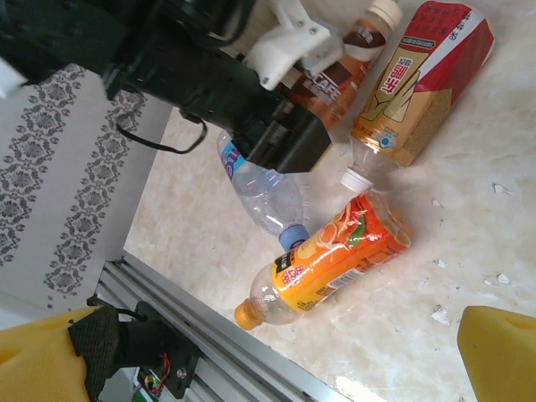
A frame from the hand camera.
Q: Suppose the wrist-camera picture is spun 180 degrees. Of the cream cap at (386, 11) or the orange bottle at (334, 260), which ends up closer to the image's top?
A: The orange bottle.
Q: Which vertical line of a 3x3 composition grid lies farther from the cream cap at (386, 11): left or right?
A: Left.
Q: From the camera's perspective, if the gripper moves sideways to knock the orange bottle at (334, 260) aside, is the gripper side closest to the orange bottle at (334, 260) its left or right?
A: Right.
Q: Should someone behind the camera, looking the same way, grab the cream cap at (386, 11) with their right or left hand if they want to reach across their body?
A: Left.
